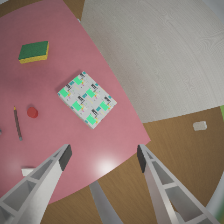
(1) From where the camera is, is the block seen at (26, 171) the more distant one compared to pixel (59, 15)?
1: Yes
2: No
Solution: 2
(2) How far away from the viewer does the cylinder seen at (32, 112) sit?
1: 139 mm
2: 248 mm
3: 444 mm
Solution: 2
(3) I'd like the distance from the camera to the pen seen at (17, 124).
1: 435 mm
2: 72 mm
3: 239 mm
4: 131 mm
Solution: 3
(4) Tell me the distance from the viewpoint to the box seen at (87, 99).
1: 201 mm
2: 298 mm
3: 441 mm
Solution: 2
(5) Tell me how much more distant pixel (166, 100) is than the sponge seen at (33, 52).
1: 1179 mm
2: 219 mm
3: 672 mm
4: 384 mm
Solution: 2
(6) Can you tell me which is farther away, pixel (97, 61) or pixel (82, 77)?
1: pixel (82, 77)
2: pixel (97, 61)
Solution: 2
